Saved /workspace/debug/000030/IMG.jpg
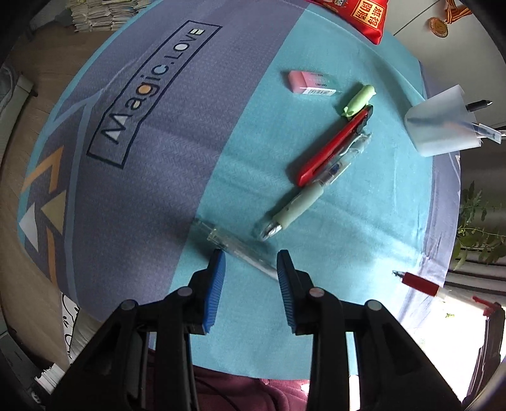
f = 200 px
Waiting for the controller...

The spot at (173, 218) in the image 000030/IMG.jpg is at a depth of 4.7 inches.
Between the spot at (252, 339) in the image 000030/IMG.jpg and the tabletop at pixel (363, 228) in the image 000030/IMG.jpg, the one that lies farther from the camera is the tabletop at pixel (363, 228) in the image 000030/IMG.jpg.
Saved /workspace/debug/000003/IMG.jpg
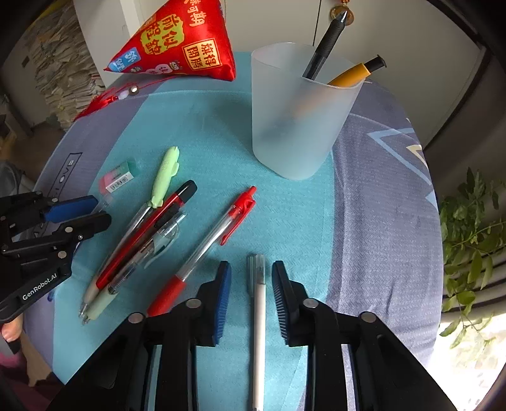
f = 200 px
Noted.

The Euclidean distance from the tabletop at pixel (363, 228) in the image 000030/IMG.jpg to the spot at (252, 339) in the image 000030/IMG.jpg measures 5.2 inches.
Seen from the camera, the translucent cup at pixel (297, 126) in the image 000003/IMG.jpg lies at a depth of 4.4 inches.
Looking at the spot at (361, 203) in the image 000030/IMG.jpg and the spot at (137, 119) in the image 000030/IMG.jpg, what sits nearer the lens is the spot at (137, 119) in the image 000030/IMG.jpg.
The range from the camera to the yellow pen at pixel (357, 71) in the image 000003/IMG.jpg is 3.2 inches.
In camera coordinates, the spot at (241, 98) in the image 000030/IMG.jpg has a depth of 5.1 inches.
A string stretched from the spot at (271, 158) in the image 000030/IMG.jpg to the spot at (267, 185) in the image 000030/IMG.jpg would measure 0.8 inches.
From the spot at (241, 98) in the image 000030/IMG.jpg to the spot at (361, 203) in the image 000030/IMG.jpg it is 5.1 inches.
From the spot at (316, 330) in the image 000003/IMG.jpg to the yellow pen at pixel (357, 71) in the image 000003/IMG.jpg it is 5.4 inches.
